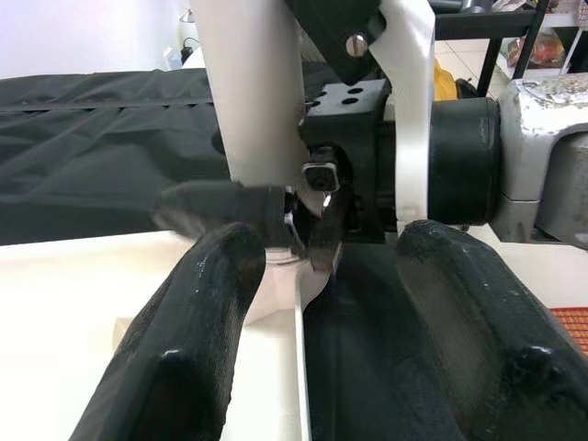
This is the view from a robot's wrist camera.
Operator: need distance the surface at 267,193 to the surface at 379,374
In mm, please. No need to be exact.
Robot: roughly 95 mm
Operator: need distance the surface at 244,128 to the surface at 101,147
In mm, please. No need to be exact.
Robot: roughly 235 mm
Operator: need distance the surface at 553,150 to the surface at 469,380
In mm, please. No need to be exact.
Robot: roughly 77 mm
